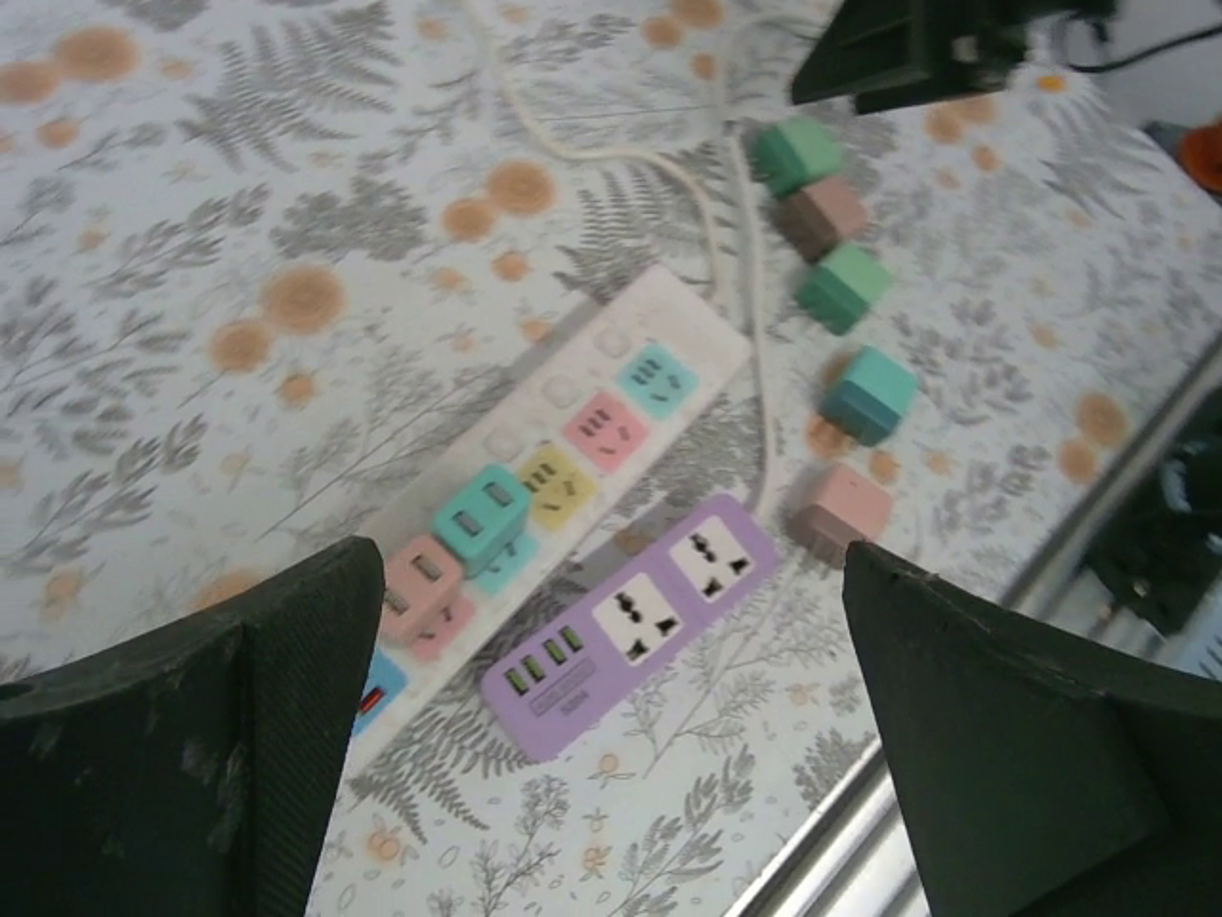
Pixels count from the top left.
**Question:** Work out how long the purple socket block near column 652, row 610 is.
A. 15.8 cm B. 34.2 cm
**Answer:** A

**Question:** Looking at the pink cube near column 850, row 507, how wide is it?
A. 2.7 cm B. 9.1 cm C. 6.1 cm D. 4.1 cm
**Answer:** D

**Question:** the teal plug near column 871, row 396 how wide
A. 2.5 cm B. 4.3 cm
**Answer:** B

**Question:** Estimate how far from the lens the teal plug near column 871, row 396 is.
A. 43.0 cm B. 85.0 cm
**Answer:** A

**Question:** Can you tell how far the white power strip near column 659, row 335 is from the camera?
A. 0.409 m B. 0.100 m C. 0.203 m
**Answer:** A

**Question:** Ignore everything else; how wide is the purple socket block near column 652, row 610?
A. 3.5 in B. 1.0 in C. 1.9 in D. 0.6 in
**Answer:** C

